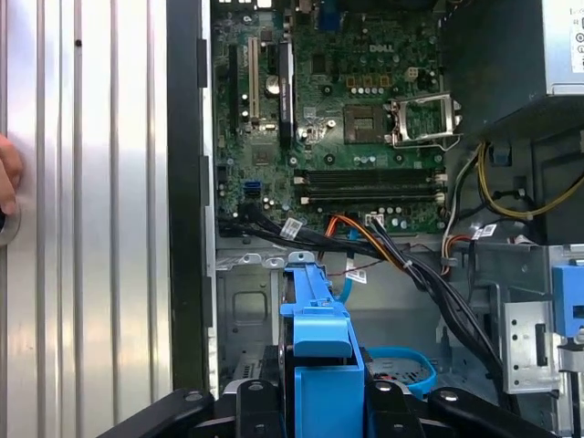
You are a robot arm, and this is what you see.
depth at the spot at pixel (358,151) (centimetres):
38.7
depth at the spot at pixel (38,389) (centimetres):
38.0
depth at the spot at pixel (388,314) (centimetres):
40.1
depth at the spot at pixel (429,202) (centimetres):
38.7
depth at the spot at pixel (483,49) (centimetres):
32.6
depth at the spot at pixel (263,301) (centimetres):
39.2
